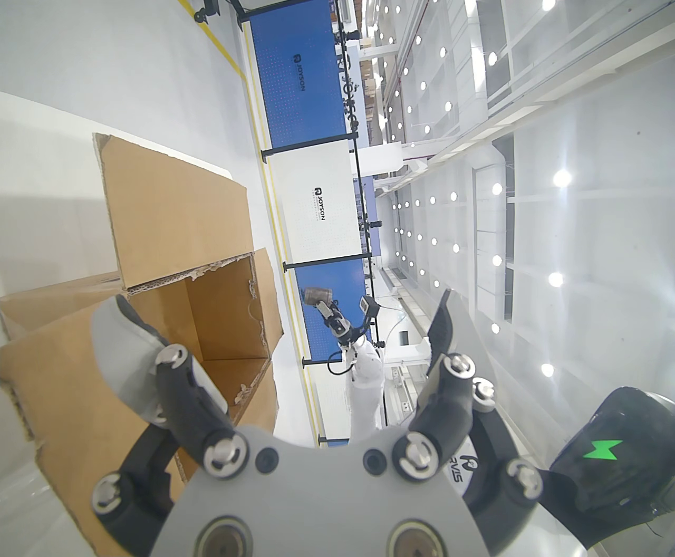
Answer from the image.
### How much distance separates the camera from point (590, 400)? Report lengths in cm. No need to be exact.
339 cm

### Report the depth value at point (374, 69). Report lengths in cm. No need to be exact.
675 cm

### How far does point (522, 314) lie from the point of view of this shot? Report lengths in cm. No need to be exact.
447 cm

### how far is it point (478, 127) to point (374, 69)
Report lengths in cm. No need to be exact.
437 cm

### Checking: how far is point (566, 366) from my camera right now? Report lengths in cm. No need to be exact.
376 cm

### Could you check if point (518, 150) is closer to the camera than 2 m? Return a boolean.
false

